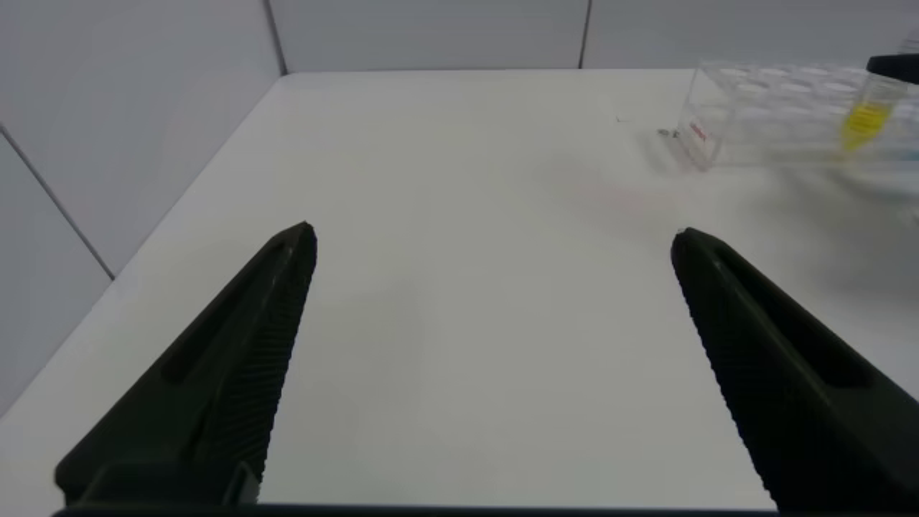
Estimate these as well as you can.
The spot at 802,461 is 156 millimetres above the tabletop.
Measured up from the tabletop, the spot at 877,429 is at 167 millimetres.
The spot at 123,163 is 59 millimetres above the tabletop.
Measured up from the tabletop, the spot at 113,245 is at 21 millimetres.
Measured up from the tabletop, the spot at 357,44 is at 34 millimetres.
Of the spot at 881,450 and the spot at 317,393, the spot at 317,393 is lower.
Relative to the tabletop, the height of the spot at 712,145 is 20 millimetres.
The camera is 230 millimetres above the tabletop.
